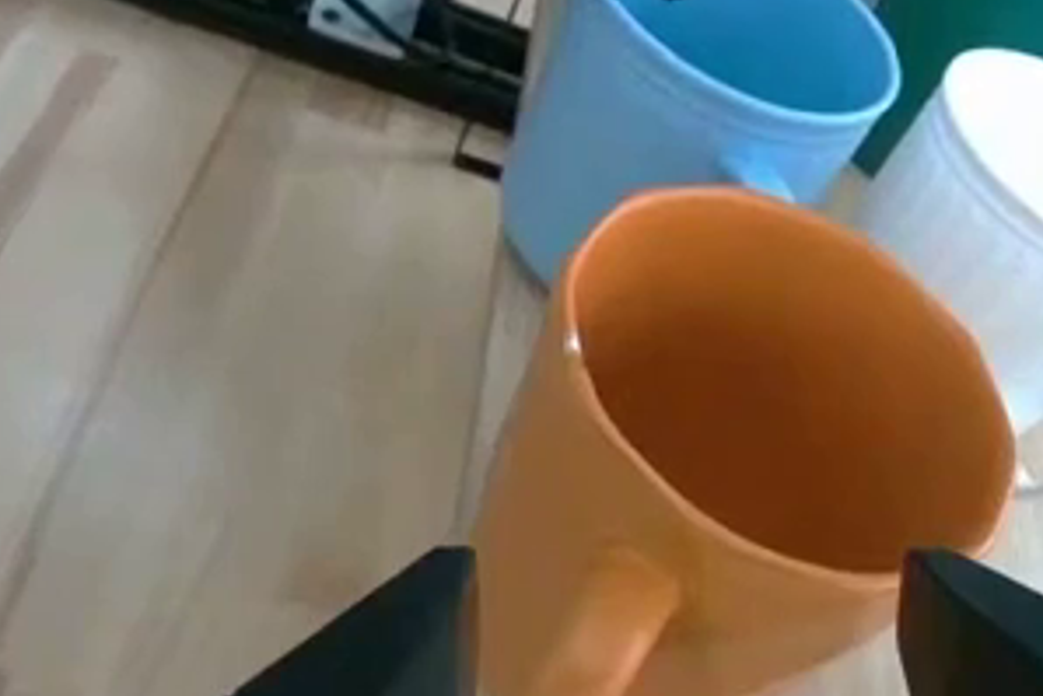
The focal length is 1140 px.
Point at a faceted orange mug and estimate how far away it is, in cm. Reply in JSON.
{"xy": [761, 435], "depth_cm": 24.4}
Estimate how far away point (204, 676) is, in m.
0.37
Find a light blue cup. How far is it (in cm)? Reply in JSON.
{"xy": [652, 68], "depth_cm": 25.8}
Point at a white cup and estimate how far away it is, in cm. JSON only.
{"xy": [1041, 208], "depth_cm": 27.8}
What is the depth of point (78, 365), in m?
0.42
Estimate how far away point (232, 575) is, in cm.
39.6
